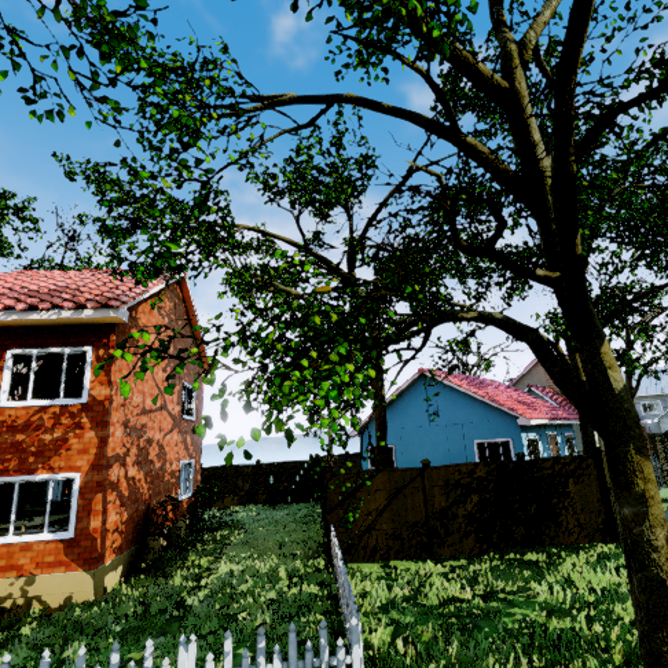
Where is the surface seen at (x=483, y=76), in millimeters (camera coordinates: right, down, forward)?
(2216, -3821, 6296)

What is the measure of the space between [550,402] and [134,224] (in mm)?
32361

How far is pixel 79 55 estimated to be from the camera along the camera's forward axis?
17.2 ft

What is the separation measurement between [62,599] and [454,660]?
856 centimetres

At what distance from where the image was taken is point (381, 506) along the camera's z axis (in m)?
12.5

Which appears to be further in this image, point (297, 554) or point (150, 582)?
point (297, 554)

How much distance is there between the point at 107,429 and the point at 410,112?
32.4ft

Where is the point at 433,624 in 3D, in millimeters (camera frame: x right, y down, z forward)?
(1747, 5039, 7757)

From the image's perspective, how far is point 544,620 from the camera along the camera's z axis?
25.3 ft

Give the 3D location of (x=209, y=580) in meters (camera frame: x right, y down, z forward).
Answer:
(-3.01, 6.01, 11.11)

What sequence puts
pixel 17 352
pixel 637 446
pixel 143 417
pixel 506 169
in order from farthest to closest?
pixel 143 417 > pixel 17 352 > pixel 506 169 > pixel 637 446

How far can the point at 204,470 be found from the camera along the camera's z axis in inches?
976

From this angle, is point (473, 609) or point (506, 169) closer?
point (506, 169)

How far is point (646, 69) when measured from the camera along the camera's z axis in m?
7.25

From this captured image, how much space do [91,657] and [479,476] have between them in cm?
979

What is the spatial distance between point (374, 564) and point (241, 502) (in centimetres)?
1427

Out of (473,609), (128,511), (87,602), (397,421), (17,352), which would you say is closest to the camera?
(473,609)

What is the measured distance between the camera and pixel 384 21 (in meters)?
4.44

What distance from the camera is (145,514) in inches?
526

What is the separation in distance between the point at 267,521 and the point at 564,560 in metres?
12.0

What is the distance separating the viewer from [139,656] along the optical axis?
7556 millimetres

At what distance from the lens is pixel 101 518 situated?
34.8 feet
